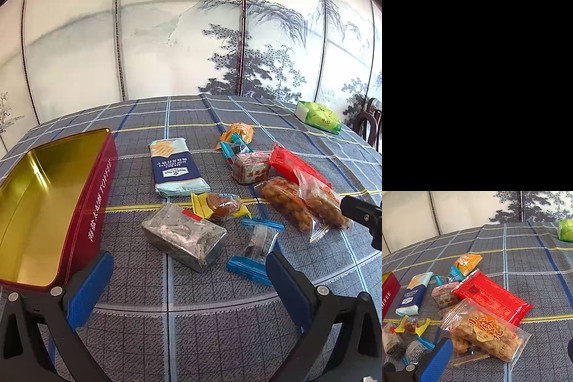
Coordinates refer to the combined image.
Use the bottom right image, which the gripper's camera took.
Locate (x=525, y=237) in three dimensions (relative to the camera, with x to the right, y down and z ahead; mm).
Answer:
(146, -160, 392)

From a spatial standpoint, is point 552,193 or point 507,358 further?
point 552,193

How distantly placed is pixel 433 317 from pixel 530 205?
27.49 inches

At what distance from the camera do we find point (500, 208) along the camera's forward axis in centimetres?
63.6

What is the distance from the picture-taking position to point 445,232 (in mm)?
784

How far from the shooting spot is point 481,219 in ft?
2.297

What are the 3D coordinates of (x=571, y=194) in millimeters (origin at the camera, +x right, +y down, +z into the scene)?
(473, -546, 494)

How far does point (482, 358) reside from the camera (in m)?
0.145

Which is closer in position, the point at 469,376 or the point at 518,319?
the point at 469,376

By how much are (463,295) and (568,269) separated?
211mm

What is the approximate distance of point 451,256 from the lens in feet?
1.285

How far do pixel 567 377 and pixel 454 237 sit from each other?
568 mm

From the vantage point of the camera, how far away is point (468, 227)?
0.746 m

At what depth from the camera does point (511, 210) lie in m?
0.633

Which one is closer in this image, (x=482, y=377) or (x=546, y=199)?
(x=482, y=377)

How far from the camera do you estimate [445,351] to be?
9.4 centimetres

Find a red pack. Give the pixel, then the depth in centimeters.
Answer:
[492,298], 19.2 centimeters

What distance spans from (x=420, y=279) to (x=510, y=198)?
0.600m
